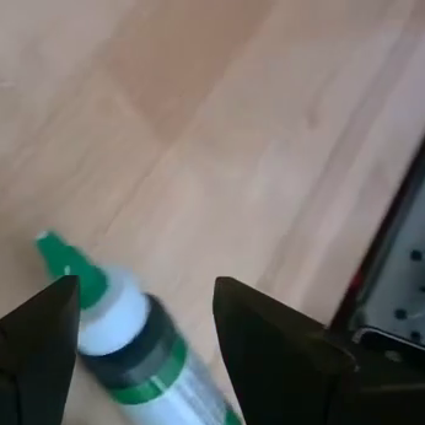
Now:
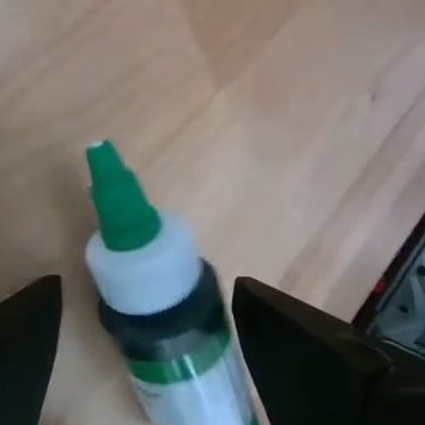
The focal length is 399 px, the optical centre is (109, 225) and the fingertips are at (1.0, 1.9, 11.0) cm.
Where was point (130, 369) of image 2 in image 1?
[112, 396]
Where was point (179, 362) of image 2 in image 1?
[150, 383]
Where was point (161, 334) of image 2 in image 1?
[127, 366]
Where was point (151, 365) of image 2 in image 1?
[127, 390]
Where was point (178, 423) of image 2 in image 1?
out of view
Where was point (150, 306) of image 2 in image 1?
[112, 347]
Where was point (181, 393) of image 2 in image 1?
[163, 403]
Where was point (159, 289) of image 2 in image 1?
[114, 333]
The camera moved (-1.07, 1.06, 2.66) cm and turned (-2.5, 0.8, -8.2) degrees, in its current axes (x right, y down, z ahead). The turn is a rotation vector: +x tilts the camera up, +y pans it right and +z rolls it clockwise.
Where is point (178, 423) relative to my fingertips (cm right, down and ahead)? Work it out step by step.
In image 1: out of view, so can't triangulate
Depth ≈ 10.6 cm
Right of the camera = (x − centre x) × depth ÷ focal length = (178 − 109) × 10.6 ÷ 399 = 1.8 cm
Down from the camera = (y − centre y) × depth ÷ focal length = (423 − 225) × 10.6 ÷ 399 = 5.3 cm
From the fingertips = (right, down, depth) − fingertips = (1.8, 5.3, 10.6) − (1.0, 1.9, 11.0) = (0.8, 3.4, -0.4) cm
Would closing now pinch that exact spot? no
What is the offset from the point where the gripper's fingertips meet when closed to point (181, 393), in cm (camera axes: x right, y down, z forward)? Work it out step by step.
In image 1: (163, 403)
Lens distortion: small
Corrected for the turn = (163, 403) rotated by (2.5, -0.8, 8.2) degrees = (132, 388)
Shift in x = 132 − 181 = -49 px
Pixels from centre = 132 − 109 = 23 px
Depth = (focal length × move right − pixels from centre × move ahead) ÷ shift = (399 × (-1.07) − 23 × 2.66) ÷ (-49) = (-426.93 − 61.18) ÷ (-49) = -488.11 ÷ (-49) = 10.0 cm
Right of the camera = (x − centre x) × depth ÷ focal length = (181 − 109) × 10.0 ÷ 399 = 1.8 cm
Down from the camera = (y − centre y) × depth ÷ focal length = (393 − 225) × 10.0 ÷ 399 = 4.2 cm
From the fingertips = (right, down, depth) − fingertips = (1.8, 4.2, 10.0) − (1.0, 1.9, 11.0) = (0.8, 2.3, -1.0) cm
Would closing now pinch that exact spot? no
